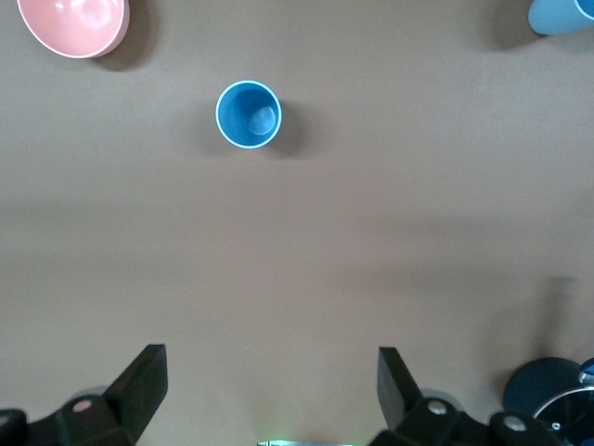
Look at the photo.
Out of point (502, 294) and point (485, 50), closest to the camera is point (485, 50).
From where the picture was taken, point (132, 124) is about 53.7 cm away.
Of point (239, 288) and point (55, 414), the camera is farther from point (239, 288).
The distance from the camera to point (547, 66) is 50.1 cm.
